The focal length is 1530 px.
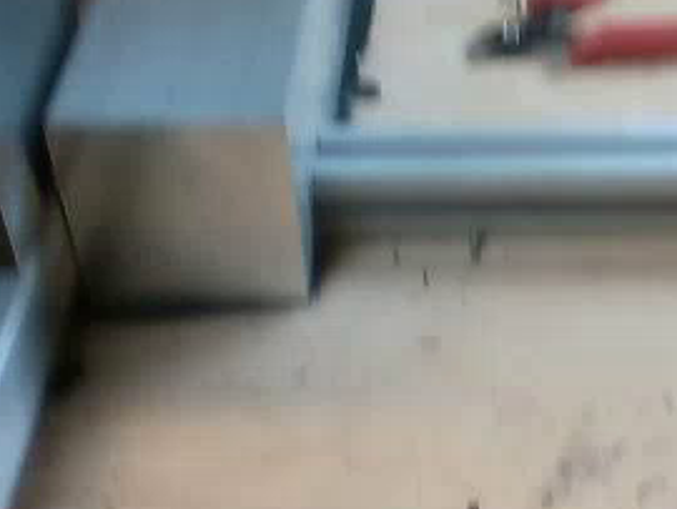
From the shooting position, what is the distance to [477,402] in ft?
1.606

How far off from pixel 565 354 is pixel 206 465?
0.404ft

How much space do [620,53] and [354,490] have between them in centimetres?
25.2

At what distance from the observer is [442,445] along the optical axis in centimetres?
47.6

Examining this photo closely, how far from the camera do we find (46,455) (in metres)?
0.489

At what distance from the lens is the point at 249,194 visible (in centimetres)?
50.1

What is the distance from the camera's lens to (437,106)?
0.620 m

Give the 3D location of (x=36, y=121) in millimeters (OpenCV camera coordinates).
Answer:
(-98, -43, 505)

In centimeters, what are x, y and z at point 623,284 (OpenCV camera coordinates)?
(9.8, 1.0, 52.6)

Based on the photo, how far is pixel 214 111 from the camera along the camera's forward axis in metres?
0.488

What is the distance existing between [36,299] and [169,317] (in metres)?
0.062

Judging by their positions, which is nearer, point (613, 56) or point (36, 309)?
point (36, 309)

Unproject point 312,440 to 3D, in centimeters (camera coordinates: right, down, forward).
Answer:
(-0.8, 5.9, 48.3)

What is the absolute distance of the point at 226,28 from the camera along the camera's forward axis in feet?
1.731

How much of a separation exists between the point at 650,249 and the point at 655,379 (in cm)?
6.6

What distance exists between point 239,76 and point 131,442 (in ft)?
0.405

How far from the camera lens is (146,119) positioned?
0.487 metres

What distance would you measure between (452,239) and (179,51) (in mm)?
118

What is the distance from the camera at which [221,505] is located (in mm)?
465
